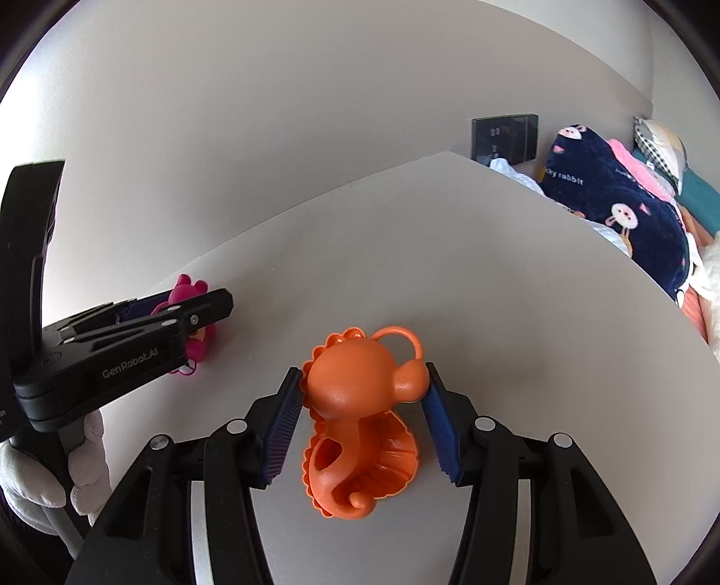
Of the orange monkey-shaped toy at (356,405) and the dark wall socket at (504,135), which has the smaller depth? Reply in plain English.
The orange monkey-shaped toy, I think.
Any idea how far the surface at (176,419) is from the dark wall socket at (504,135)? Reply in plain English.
47.5 centimeters or so.
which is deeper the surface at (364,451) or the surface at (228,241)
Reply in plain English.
The surface at (228,241) is the farther one.
